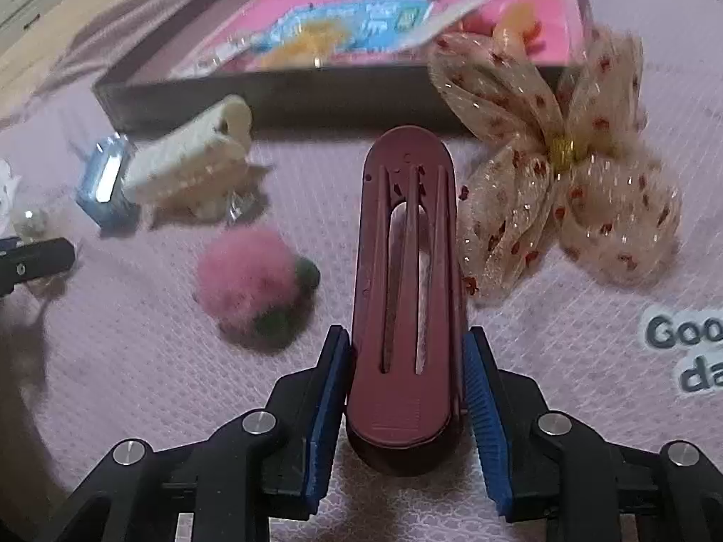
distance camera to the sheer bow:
148 mm.
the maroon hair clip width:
31 mm.
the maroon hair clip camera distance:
122 mm.
